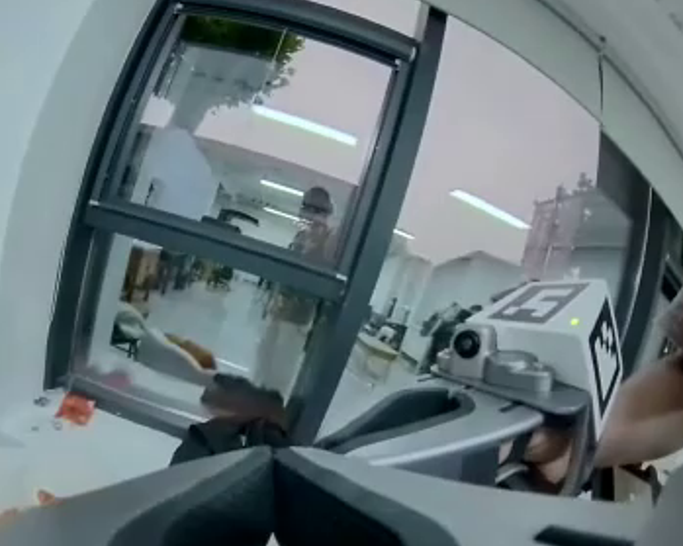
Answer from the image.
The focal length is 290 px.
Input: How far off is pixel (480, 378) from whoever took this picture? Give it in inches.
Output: 6.4 in
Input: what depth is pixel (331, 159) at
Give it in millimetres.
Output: 921 mm
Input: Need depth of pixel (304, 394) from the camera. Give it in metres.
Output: 0.913 m
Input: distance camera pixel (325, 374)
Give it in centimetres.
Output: 87.7 cm
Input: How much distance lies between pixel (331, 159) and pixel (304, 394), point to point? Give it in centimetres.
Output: 76.2 cm
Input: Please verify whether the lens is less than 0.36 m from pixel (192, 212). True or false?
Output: false
